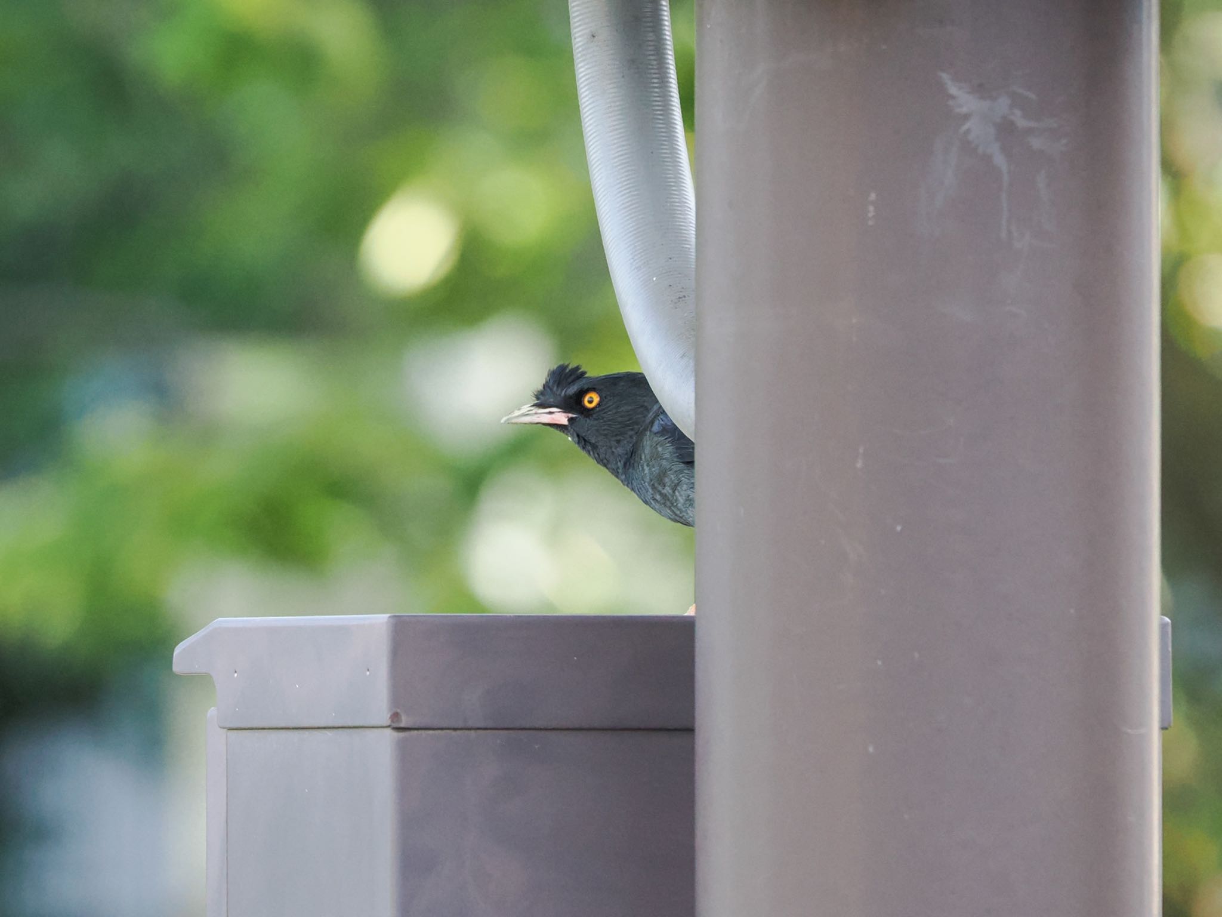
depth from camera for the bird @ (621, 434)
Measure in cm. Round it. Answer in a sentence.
Along the camera's viewing axis, the bird @ (621, 434) is 97 cm out.
